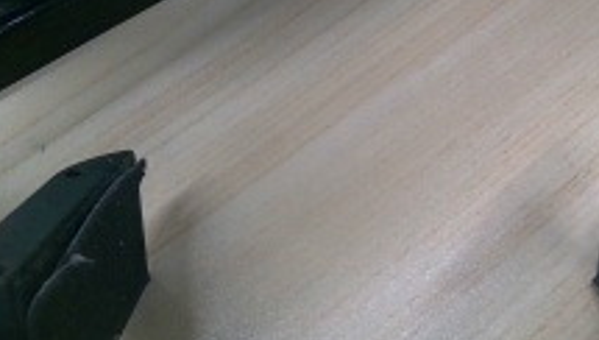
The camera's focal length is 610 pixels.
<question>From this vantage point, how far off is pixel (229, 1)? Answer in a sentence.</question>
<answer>The estimated depth of pixel (229, 1) from the camera is 13.0 centimeters.</answer>
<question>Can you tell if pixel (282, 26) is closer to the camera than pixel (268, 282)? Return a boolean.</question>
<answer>False</answer>
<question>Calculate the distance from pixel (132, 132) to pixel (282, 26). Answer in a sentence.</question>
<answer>A string stretched from pixel (132, 132) to pixel (282, 26) would measure 3.8 centimeters.</answer>
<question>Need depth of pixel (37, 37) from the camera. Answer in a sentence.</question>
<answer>Pixel (37, 37) is at a depth of 11.7 centimeters.</answer>
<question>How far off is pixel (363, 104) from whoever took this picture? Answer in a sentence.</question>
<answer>The picture puts pixel (363, 104) at a depth of 11.8 centimeters.</answer>
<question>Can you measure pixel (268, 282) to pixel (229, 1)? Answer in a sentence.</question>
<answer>Measured point to point, pixel (268, 282) and pixel (229, 1) are 6.2 centimeters apart.</answer>
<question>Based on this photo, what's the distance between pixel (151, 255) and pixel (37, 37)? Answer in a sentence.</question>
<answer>As the crow flies, pixel (151, 255) to pixel (37, 37) is 4.9 centimeters.</answer>
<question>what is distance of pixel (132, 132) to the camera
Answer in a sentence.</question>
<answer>Looking through the camera, pixel (132, 132) is about 11.6 centimeters away.</answer>
